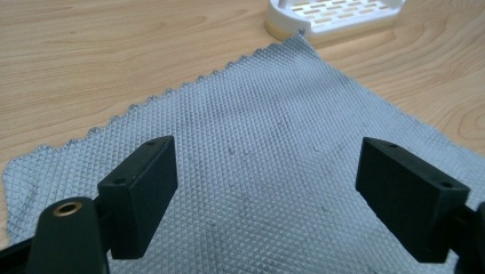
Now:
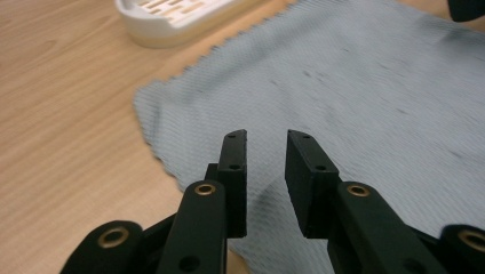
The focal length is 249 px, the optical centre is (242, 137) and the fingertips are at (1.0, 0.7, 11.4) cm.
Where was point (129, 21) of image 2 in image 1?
[280, 16]
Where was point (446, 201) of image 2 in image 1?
out of view
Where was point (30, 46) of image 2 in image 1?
[186, 16]
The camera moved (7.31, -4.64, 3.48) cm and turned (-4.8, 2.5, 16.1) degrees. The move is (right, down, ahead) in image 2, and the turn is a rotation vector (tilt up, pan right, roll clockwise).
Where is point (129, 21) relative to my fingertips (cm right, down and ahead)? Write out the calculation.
Same point in image 1: (280, 16)
Lens distortion: small
Corrected for the turn = (280, 16) rotated by (4.8, -2.5, -16.1) degrees = (231, -15)
Parallax in x = 231 - 129 = 102 px
Pixels from centre = 231 - 242 = -11 px
Depth = (focal length * move right - pixels from centre * move ahead) / parallax = (249 * 7.31 - (-11) * 3.48) / 102 = (1820.19 - (-38.28)) / 102 = 1858.47 / 102 = 18.2 cm
Right of the camera = (x - centre x) * depth / focal length = (129 - 242) * 18.2 / 249 = -8.3 cm
Down from the camera = (y - centre y) * depth / focal length = (21 - 137) * 18.2 / 249 = -8.5 cm
Offset = (right, down, depth) - fingertips = (-8.3, -8.5, 18.2) - (1.0, 0.7, 11.4) = (-9.3, -9.2, 6.8) cm
Between the fingers? no
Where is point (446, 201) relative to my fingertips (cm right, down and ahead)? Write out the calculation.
Same point in image 1: out of view, so can't triangulate
Depth ~ 12.3 cm
Right of the camera = (x - centre x) * depth / focal length = (446 - 242) * 12.3 / 249 = 10.1 cm
Down from the camera = (y - centre y) * depth / focal length = (201 - 137) * 12.3 / 249 = 3.2 cm
Offset = (right, down, depth) - fingertips = (10.1, 3.2, 12.3) - (1.0, 0.7, 11.4) = (9.1, 2.5, 0.9) cm
Between the fingers? no
